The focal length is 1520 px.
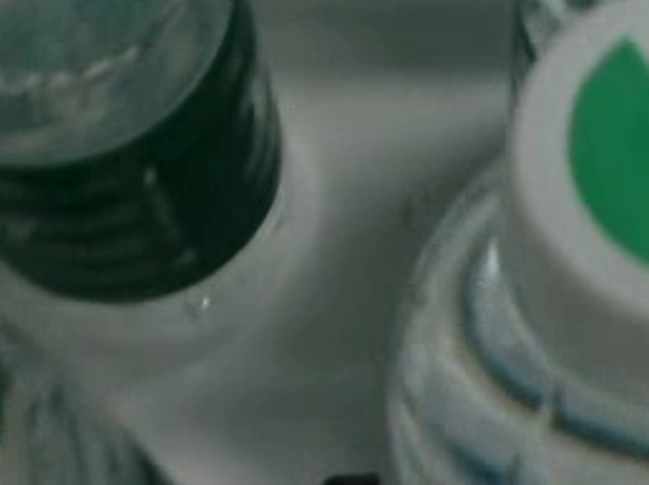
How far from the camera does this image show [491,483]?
0.566 feet

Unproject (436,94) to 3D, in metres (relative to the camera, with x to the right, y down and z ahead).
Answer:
(0.024, -0.032, 0.323)

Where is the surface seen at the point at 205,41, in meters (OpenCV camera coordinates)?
(-0.018, -0.031, 0.236)

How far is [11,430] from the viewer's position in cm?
16.9

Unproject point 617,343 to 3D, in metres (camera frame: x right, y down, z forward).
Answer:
(0.026, 0.009, 0.133)

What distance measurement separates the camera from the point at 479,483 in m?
0.174

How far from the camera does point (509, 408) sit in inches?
6.40

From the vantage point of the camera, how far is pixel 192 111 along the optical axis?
244mm

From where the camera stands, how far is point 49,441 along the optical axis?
17.6 cm

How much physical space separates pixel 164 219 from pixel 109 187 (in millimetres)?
20

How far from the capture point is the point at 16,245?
269 millimetres

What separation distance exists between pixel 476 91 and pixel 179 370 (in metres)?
0.086

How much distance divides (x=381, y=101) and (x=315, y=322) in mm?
51

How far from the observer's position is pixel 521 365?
0.156 meters

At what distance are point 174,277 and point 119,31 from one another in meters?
0.078

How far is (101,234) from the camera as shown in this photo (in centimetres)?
26.3

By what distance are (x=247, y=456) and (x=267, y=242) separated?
1.66 inches
